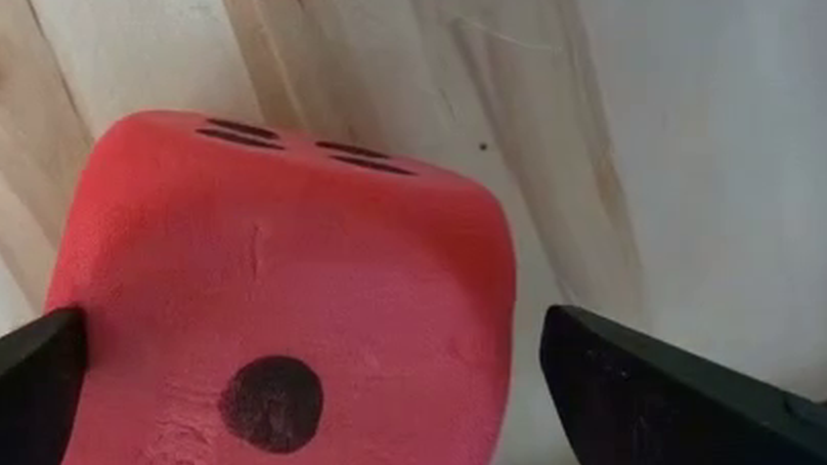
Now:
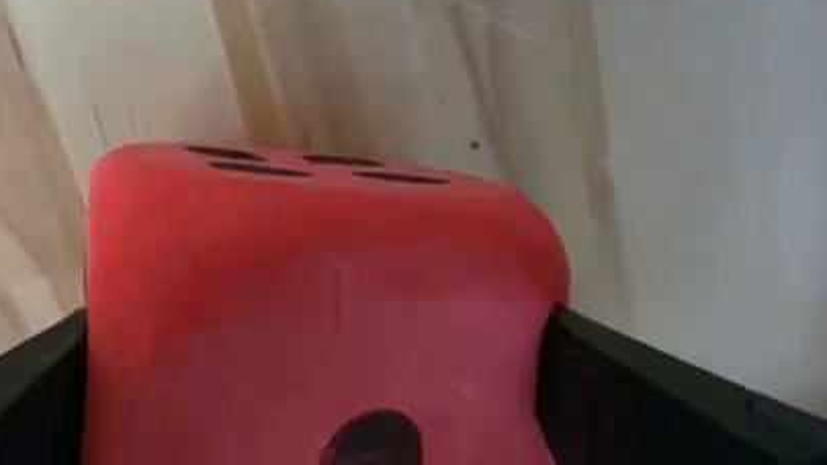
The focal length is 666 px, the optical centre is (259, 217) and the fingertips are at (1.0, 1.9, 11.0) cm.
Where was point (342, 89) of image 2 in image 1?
[356, 100]
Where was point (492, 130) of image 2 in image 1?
[498, 132]
